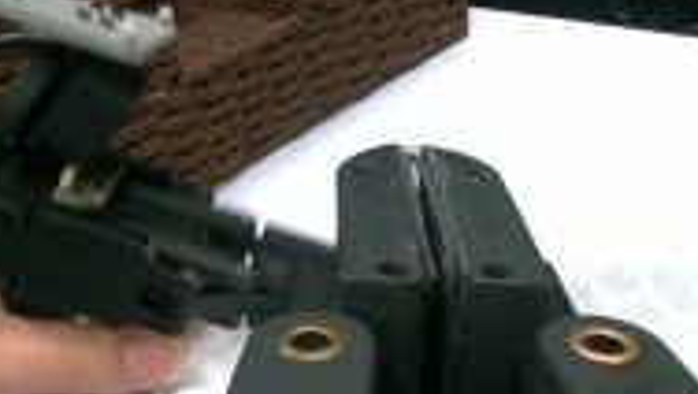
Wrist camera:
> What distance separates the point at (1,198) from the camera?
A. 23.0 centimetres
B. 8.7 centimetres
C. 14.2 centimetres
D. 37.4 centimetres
A
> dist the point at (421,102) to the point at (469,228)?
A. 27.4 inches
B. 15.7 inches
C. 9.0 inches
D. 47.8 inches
B
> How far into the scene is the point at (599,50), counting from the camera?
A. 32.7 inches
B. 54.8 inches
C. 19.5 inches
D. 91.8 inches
C
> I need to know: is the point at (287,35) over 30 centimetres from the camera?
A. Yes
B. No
A
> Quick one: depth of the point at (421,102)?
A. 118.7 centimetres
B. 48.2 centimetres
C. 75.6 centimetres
B
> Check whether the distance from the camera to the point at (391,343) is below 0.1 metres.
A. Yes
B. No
A
